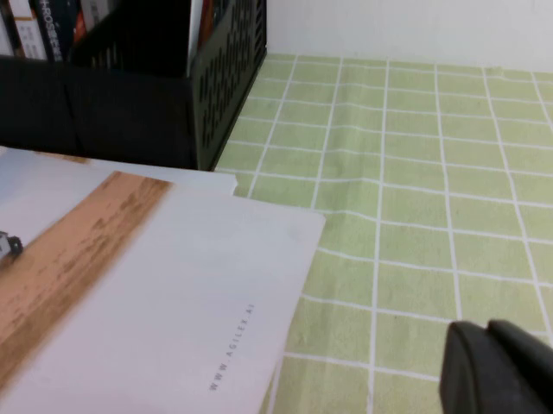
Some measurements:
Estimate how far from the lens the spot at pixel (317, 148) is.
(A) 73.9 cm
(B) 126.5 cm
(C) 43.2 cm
C
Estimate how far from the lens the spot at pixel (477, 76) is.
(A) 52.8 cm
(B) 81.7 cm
A
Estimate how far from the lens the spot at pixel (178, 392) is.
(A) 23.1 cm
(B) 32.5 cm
A
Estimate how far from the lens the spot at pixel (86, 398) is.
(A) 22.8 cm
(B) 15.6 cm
A
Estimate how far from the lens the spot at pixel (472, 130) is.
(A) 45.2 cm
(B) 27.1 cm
A
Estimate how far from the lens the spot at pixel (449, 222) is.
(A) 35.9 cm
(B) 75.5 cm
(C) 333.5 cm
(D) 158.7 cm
A
